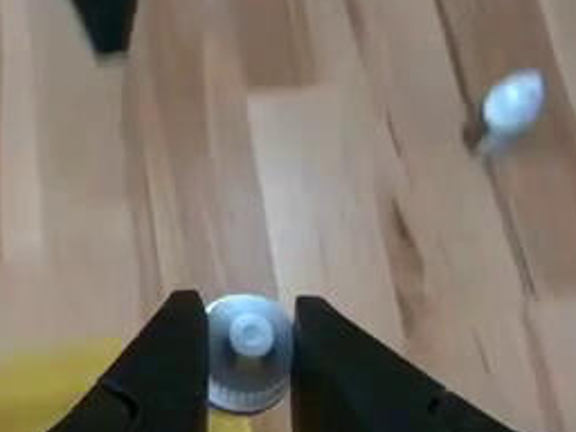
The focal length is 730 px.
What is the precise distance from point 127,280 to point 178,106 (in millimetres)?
76

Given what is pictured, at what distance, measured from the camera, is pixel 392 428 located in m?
0.070

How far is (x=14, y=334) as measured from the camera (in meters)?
0.269

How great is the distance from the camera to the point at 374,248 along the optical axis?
0.953ft

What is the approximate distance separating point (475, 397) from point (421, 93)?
12.3cm

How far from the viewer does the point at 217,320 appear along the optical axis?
0.332ft

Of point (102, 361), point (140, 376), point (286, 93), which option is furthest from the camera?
point (286, 93)

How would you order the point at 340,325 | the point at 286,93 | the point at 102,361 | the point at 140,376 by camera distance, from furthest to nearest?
the point at 286,93 > the point at 102,361 > the point at 340,325 > the point at 140,376

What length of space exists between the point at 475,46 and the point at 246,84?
99 millimetres

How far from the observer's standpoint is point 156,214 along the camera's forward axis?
0.287 metres

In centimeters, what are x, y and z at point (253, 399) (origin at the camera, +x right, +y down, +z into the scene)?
(-0.5, 2.6, 10.5)

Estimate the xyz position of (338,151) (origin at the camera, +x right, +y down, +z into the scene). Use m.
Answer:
(0.019, -0.026, 0.301)

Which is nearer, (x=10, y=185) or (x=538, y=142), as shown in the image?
(x=10, y=185)

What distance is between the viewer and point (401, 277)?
0.945 ft

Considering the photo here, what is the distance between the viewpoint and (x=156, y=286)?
0.914 ft

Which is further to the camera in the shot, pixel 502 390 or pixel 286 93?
pixel 286 93

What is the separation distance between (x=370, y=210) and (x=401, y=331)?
0.160 ft

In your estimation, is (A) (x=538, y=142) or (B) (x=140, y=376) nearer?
(B) (x=140, y=376)

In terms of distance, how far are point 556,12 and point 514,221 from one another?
0.321 feet

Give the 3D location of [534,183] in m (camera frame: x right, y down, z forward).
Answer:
(0.097, -0.013, 0.303)

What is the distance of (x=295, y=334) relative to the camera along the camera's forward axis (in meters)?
0.100

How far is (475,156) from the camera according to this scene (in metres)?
0.305
